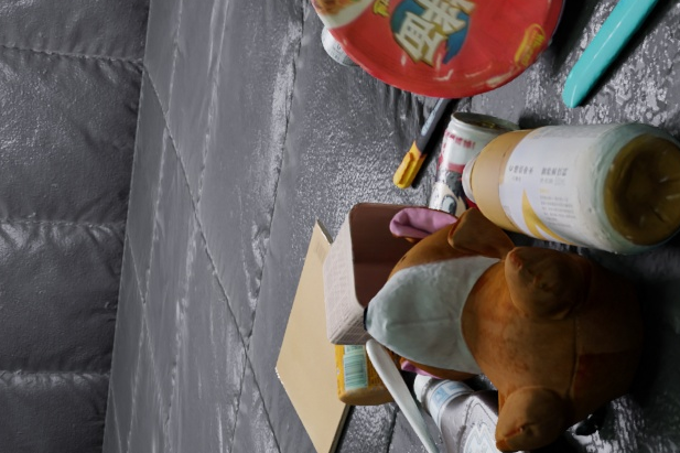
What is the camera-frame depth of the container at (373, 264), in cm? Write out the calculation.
Opposite edges: (399, 205), (331, 343)
Actual span across the view: about 12.4 cm
Span in pixels = sqrt((399 - 331)^2 + (343 - 205)^2) = 154 px
Focal length: about 1010 px
Distance = focal length * actual span / span in pixels = 1010 * 12.4 / 154 = 81.3 cm
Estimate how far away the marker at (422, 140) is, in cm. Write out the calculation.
Opposite edges: (451, 99), (398, 188)
Actual span across the view: about 8.7 cm
Span in pixels = sqrt((451 - 398)^2 + (188 - 99)^2) = 104 px
Distance = focal length * actual span / span in pixels = 1010 * 8.7 / 104 = 84.5 cm
